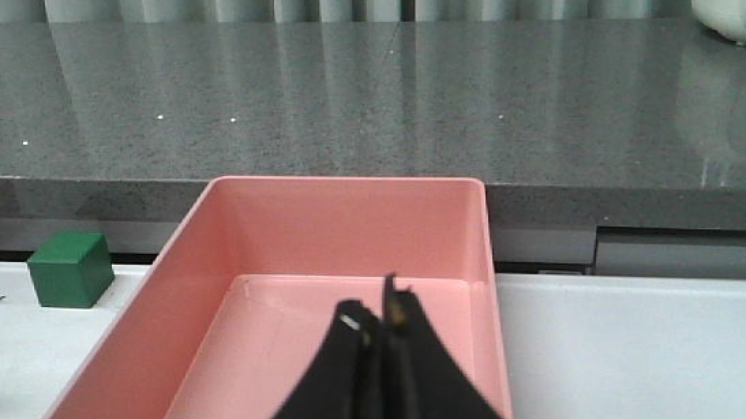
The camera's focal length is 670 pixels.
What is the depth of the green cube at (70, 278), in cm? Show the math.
True size ≈ 6.6 cm
Opposite edges: (70, 232), (70, 306)
Size in the image = 306 - 232 = 74 px
Distance = focal length × true size / size in the image = 670 × 6.6 / 74 = 59.8 cm
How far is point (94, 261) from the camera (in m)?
0.608
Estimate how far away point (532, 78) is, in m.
0.854
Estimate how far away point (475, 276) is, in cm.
55.6
